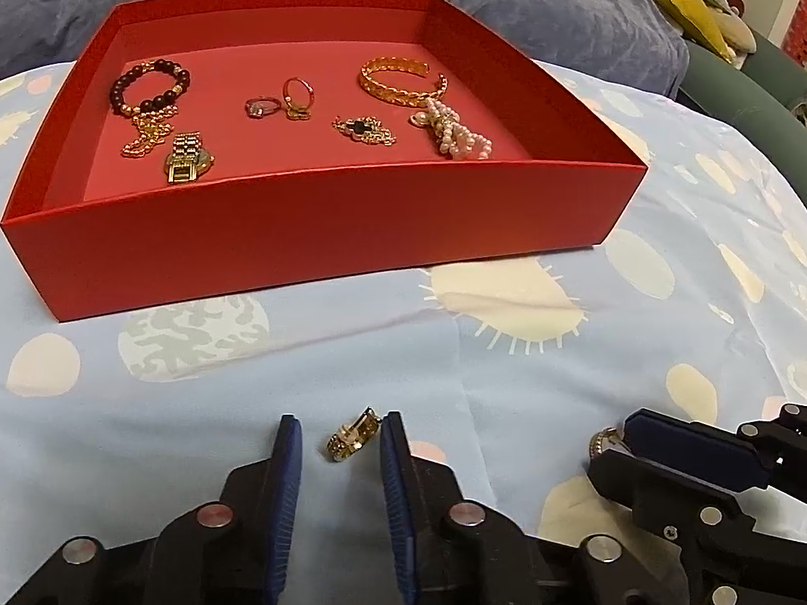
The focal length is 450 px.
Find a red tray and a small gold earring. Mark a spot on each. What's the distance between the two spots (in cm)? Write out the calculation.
Red tray: at (327, 236), depth ≈ 14.4 cm
Small gold earring: at (351, 434), depth ≈ 12.7 cm
Difference across the image ≈ 6.0 cm
Depth difference = 14.4 − 12.7 = 1.7 cm
Straight-line distance = √(difference across the image² + depth difference²) = √(6.0² + 1.7²) = 6.2 cm
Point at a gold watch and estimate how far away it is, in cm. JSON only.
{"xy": [187, 157], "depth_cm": 18.3}
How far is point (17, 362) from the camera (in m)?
0.127
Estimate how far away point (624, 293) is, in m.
0.182
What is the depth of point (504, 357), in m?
0.150
